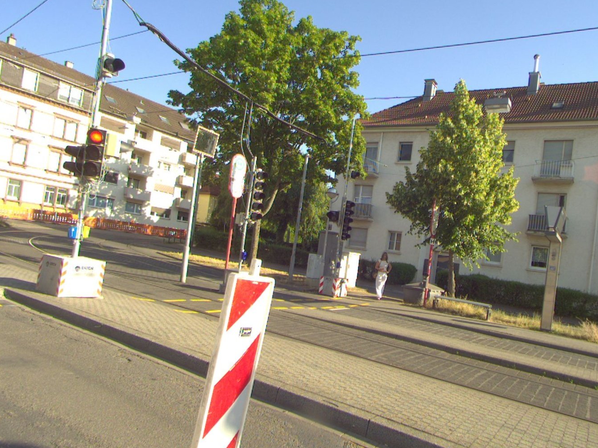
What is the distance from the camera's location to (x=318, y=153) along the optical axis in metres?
21.2

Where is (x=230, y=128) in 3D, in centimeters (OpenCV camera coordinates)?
(-332, -454, 2278)

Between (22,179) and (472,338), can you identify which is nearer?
(472,338)

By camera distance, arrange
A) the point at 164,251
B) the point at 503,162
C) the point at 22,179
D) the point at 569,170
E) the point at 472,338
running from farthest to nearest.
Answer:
the point at 22,179, the point at 164,251, the point at 569,170, the point at 503,162, the point at 472,338

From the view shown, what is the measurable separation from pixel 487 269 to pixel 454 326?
14.8 m

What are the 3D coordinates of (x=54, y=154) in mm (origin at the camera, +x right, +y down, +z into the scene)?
(-23911, -6603, 47394)

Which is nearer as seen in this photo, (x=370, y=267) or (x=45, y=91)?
(x=370, y=267)

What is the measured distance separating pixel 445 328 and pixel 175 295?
691cm

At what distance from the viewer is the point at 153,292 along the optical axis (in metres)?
10.9

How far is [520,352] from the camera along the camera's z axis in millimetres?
9112

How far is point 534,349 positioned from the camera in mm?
9637

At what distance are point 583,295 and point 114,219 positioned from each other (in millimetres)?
47284

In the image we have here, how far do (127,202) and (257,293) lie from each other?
1710 inches

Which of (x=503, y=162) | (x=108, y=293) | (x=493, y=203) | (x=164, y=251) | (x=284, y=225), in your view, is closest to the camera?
(x=108, y=293)

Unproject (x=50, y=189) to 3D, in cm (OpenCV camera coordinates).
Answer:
(-2703, -352, 5259)

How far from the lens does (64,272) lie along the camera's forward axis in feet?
25.2

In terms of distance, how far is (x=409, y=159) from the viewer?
28.7m

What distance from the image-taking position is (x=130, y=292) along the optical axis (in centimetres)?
1058

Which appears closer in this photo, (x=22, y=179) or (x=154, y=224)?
(x=22, y=179)

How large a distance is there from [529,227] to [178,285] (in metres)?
19.3

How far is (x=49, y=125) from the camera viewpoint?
4685 cm

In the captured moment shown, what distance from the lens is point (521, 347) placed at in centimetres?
975

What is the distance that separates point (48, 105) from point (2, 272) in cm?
4276
